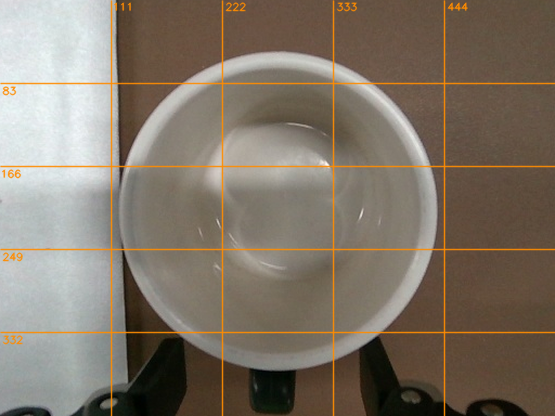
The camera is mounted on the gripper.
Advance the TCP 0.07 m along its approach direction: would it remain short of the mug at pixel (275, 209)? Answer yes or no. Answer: no
